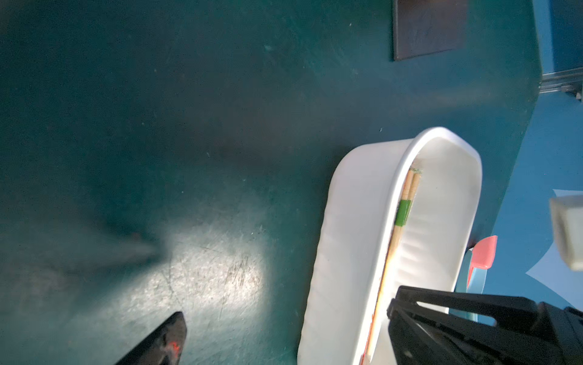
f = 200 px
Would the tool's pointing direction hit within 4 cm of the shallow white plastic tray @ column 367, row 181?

No

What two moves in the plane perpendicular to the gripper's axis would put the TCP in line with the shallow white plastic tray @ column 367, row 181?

Right by 50 mm; up by 34 mm.

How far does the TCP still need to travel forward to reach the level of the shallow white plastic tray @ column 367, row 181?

Approximately 56 mm.

